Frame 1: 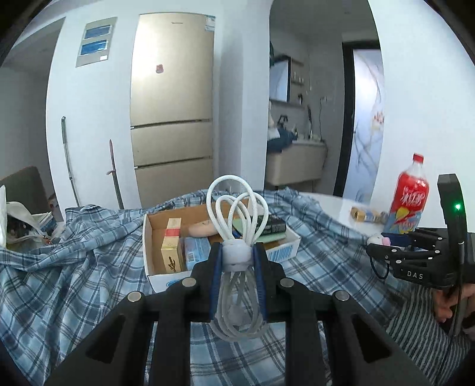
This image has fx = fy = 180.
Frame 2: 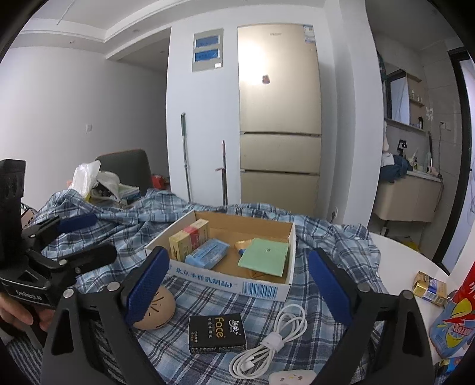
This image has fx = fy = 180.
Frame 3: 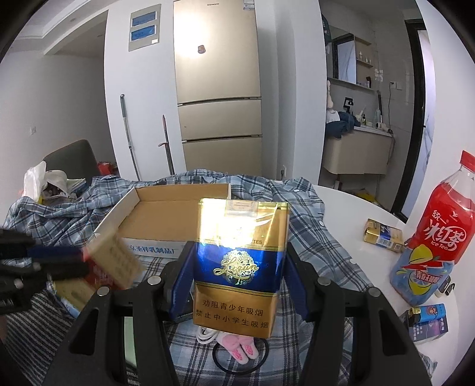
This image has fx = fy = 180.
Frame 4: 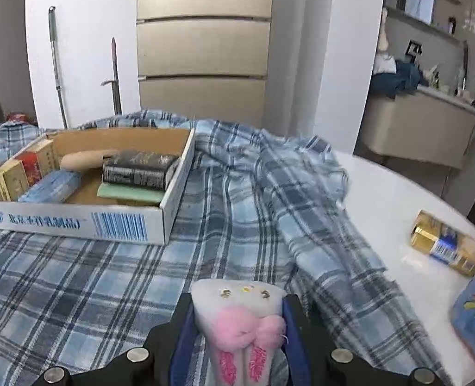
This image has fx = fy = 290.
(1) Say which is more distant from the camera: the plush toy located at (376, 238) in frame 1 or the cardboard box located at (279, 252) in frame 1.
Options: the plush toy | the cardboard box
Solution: the cardboard box
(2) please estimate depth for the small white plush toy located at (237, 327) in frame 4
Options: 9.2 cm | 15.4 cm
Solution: 9.2 cm
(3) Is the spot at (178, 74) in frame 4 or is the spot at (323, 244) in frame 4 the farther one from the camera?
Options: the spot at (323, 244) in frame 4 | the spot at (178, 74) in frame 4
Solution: the spot at (178, 74) in frame 4
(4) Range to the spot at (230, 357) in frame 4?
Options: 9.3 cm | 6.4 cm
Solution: 9.3 cm
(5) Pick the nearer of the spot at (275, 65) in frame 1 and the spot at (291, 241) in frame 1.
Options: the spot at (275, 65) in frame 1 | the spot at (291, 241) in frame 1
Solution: the spot at (291, 241) in frame 1
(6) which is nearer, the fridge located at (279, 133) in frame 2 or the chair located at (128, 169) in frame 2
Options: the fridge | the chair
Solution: the chair
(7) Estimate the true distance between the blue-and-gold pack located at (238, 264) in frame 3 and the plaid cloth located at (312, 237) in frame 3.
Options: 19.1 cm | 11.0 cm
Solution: 19.1 cm
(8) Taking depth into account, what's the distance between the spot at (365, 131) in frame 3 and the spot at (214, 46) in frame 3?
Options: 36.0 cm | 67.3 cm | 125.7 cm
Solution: 125.7 cm
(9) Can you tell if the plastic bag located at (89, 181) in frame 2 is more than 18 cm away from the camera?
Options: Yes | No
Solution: Yes
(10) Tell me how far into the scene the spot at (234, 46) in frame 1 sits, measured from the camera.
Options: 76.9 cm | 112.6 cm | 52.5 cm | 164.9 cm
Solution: 112.6 cm
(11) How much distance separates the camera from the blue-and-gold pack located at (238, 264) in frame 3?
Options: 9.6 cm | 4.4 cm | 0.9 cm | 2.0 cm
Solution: 9.6 cm
